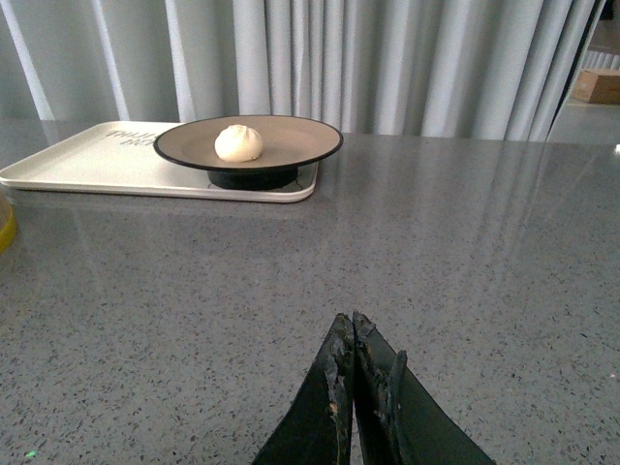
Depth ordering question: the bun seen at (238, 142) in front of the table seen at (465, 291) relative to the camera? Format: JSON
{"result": false}
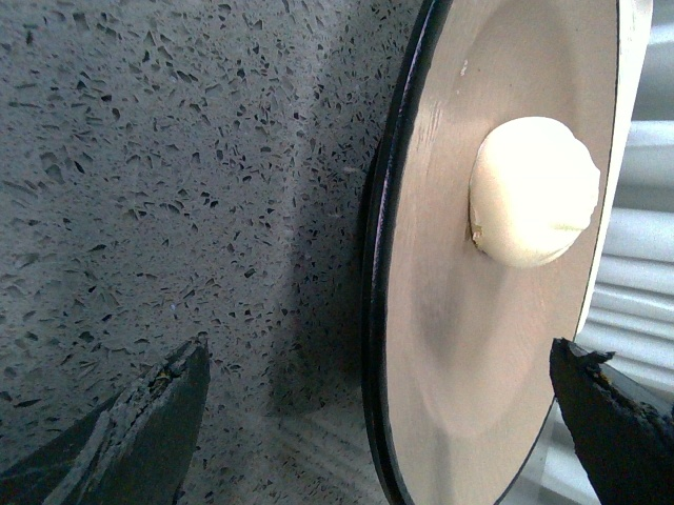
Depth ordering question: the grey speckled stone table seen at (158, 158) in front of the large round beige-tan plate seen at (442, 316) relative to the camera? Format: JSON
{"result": true}
